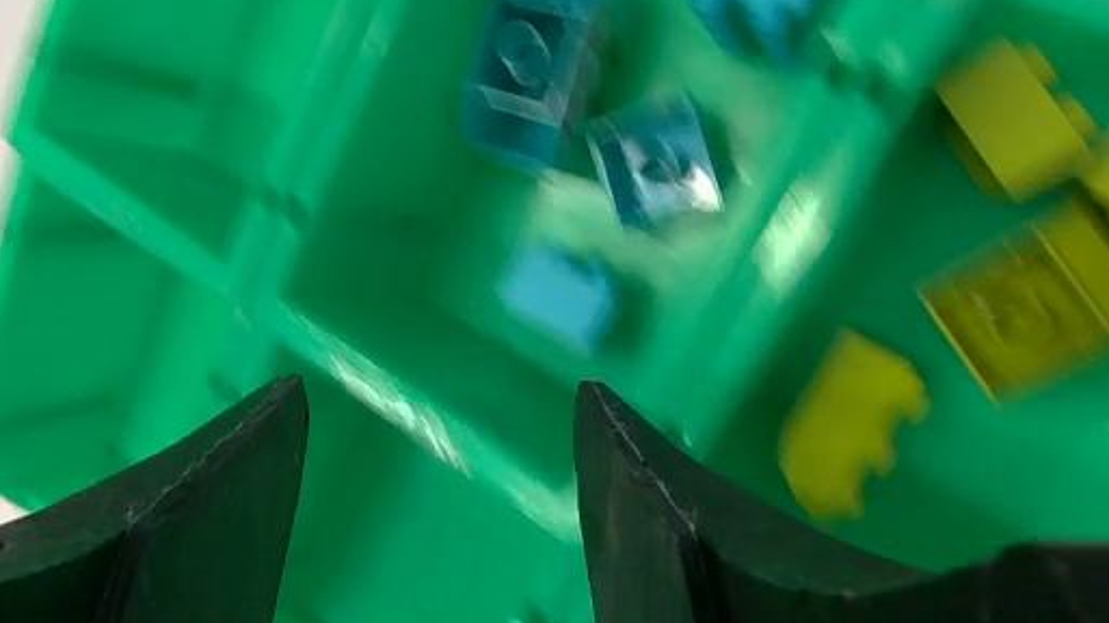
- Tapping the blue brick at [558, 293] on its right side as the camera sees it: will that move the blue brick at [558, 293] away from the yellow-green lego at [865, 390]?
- Yes.
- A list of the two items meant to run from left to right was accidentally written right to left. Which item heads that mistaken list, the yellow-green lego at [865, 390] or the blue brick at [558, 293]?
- The yellow-green lego.
